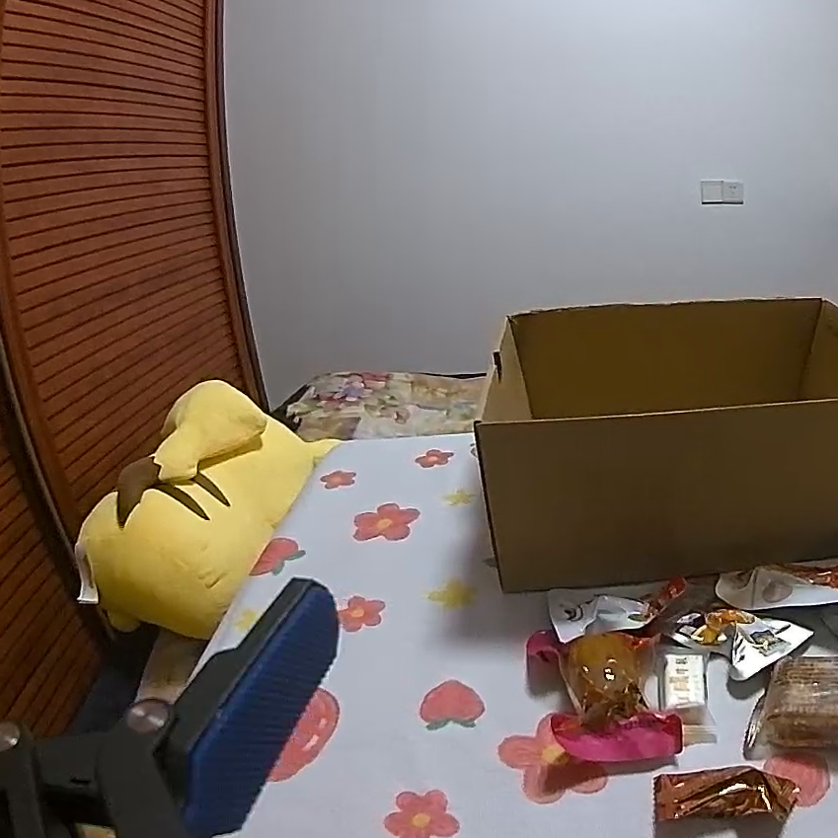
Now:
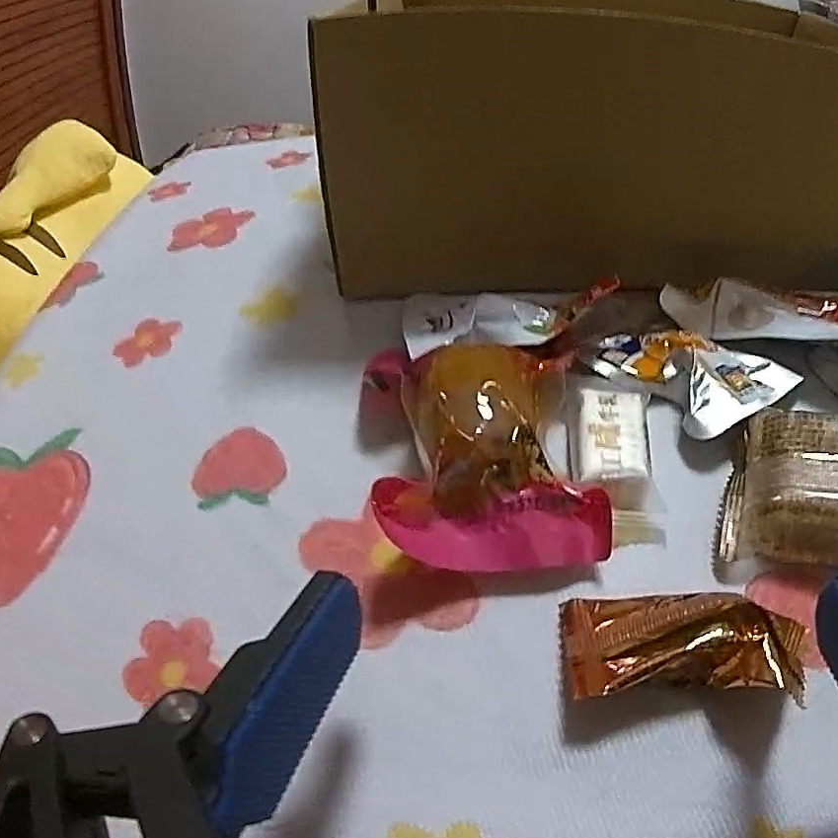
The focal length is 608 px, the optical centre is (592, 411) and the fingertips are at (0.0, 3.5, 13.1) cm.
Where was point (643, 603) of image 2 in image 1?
[700, 773]
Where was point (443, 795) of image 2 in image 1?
out of view
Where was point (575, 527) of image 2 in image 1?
[662, 736]
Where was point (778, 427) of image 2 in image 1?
[787, 668]
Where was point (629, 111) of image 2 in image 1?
[689, 472]
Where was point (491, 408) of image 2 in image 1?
[613, 674]
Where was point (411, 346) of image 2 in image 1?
[558, 632]
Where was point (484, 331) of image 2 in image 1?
[603, 620]
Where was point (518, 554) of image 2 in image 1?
[630, 751]
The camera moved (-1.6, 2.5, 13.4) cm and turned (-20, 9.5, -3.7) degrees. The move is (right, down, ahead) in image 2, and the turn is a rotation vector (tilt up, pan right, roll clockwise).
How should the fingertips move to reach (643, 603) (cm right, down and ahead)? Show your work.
Same point in image 1: (700, 773)
Lens distortion: too large to triangulate
Estimated depth: about 14.7 cm
Right of the camera: about 1.3 cm
Down from the camera: about 4.8 cm
From the fingertips = (right, down, depth) - fingertips = (1.3, 4.8, 14.7) - (0.0, 3.5, 13.1) = (1.3, 1.3, 1.6) cm
Is that point where the fingertips would close? maybe
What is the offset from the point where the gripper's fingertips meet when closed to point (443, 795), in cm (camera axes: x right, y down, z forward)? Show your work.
Same point in image 1: out of view, so can't triangulate
Estimated depth: about 11.5 cm
Right of the camera: about -3.4 cm
Down from the camera: about 8.7 cm
From the fingertips = (right, down, depth) - fingertips = (-3.4, 8.7, 11.5) - (0.0, 3.5, 13.1) = (-3.4, 5.2, -1.6) cm
Is that point where the fingertips would close? no
